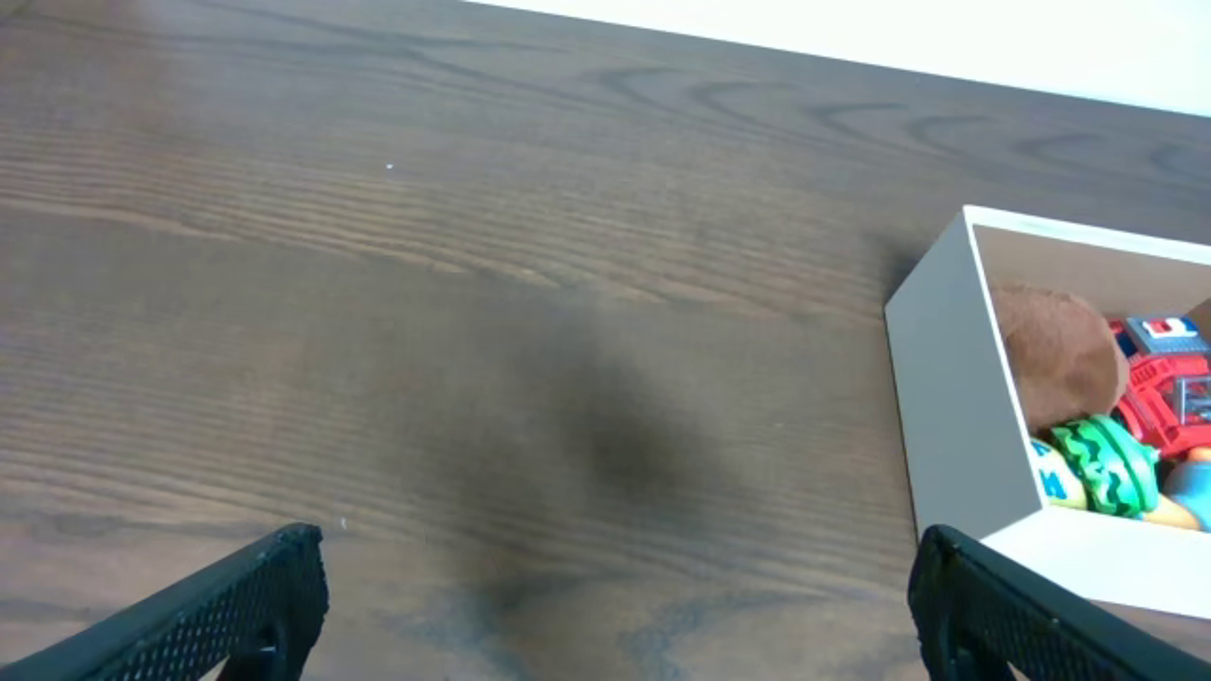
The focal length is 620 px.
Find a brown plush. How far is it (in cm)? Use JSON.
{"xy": [1070, 367], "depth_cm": 32.3}
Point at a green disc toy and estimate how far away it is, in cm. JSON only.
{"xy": [1111, 462], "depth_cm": 29.8}
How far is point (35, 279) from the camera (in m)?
0.378
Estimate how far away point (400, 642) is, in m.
0.291
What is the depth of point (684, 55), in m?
0.585
